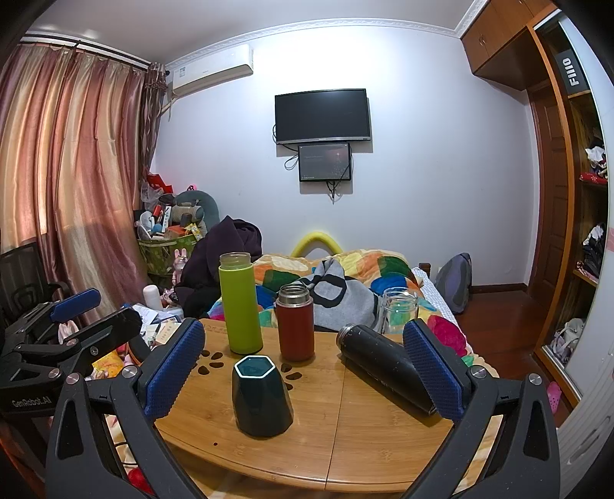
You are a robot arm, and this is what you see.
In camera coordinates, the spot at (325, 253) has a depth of 194.7 cm.
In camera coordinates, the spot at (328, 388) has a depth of 31.1 cm.
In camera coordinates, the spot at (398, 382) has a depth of 26.0 cm.
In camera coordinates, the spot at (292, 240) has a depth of 199.8 cm.
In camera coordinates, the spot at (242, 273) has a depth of 37.7 cm.
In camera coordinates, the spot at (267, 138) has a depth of 180.0 cm.
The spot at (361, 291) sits 70.0 cm from the camera.
